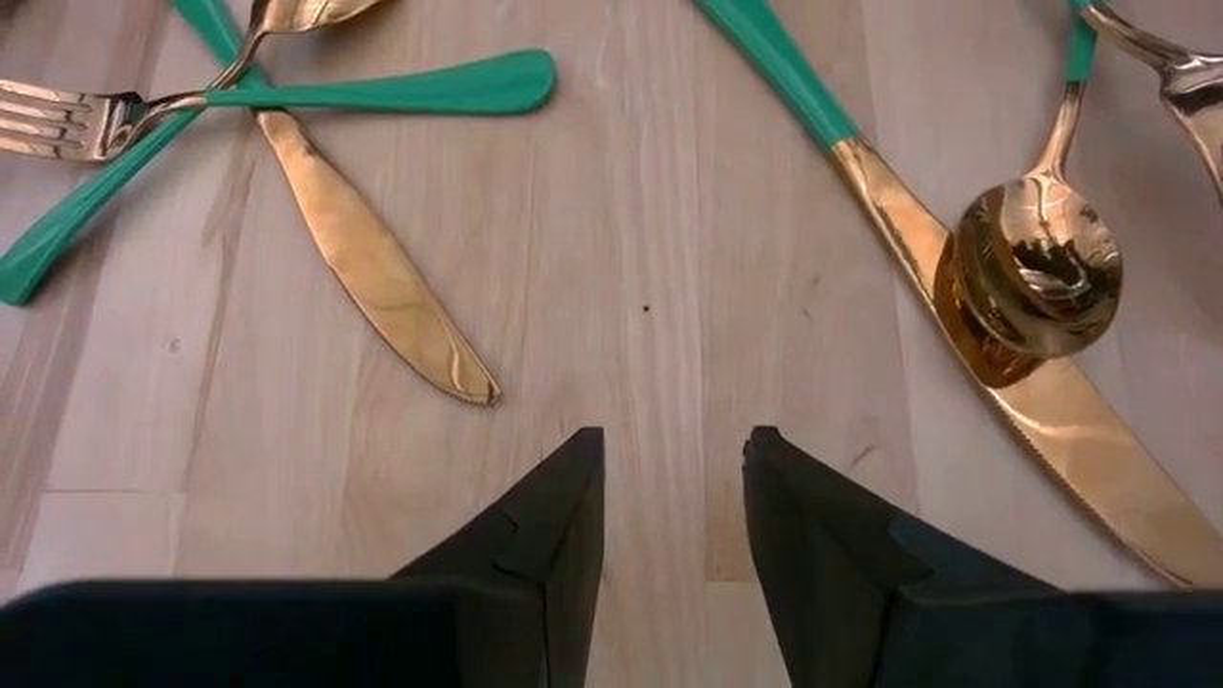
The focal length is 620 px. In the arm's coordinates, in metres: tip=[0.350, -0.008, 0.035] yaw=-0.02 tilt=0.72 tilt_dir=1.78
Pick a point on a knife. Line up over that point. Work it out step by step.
Knife: pixel (1051, 404)
Spot straight below the gripper: (691, 480)
Offset right in the image ≈ 0.081 m
Offset up in the image ≈ 0.015 m
Image right, in the arm's axes = (cos(yaw), sin(yaw)) = (cos(-0.02), sin(-0.02)) = (1.000, -0.020)
Image up, in the arm's axes = (-sin(yaw), cos(yaw)) = (0.020, 1.000)
Move = offset right · image right + offset up · image up = 0.081 · (1.000, -0.020) + 0.015 · (0.020, 1.000) = (0.081, 0.013) m
Goal = tip + move = (0.350, -0.008) + (0.081, 0.013) = (0.431, 0.005) m
Length of the move = √(0.081² + 0.013²) = 0.082 m
Already lined up (within 0.02 m)? 0.082 ≥ 0.02, so no
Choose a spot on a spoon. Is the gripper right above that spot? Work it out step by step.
Spoon: pixel (1038, 257)
Spot straight below the gripper: (691, 480)
Offset right in the image ≈ 0.077 m
Offset up in the image ≈ 0.044 m
Image right, in the arm's axes = (cos(yaw), sin(yaw)) = (cos(-0.02), sin(-0.02)) = (1.000, -0.020)
Image up, in the arm's axes = (-sin(yaw), cos(yaw)) = (0.020, 1.000)
Move = offset right · image right + offset up · image up = 0.077 · (1.000, -0.020) + 0.044 · (0.020, 1.000) = (0.078, 0.042) m
Goal = tip + move = (0.350, -0.008) + (0.078, 0.042) = (0.428, 0.034) m
Length of the move = √(0.078² + 0.042²) = 0.089 m
Lined up (within 0.02 m)? 0.089 ≥ 0.02, so no
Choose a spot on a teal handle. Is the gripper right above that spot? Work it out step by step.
Teal handle: pixel (761, 37)
Spot straight below the gripper: (691, 480)
Offset right in the image ≈ 0.025 m
Offset up in the image ≈ 0.123 m
Image right, in the arm's axes = (cos(yaw), sin(yaw)) = (cos(-0.02), sin(-0.02)) = (1.000, -0.020)
Image up, in the arm's axes = (-sin(yaw), cos(yaw)) = (0.020, 1.000)
Move = offset right · image right + offset up · image up = 0.025 · (1.000, -0.020) + 0.123 · (0.020, 1.000) = (0.027, 0.122) m
Goal = tip + move = (0.350, -0.008) + (0.027, 0.122) = (0.377, 0.114) m
Length of the move = √(0.027² + 0.122²) = 0.125 m
Lined up (within 0.02 m)? 0.125 ≥ 0.02, so no
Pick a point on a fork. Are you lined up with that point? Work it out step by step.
Fork: pixel (62, 125)
Spot straight below the gripper: (691, 480)
Offset right in the image ≈ -0.211 m
Offset up in the image ≈ 0.121 m
Image right, in the arm's axes = (cos(yaw), sin(yaw)) = (cos(-0.02), sin(-0.02)) = (1.000, -0.020)
Image up, in the arm's axes = (-sin(yaw), cos(yaw)) = (0.020, 1.000)
Move = offset right · image right + offset up · image up = -0.211 · (1.000, -0.020) + 0.121 · (0.020, 1.000) = (-0.209, 0.125) m
Goal = tip + move = (0.350, -0.008) + (-0.209, 0.125) = (0.141, 0.117) m
Length of the move = √((-0.209)² + 0.125²) = 0.244 m
Lined up (within 0.02 m)? 0.244 ≥ 0.02, so no
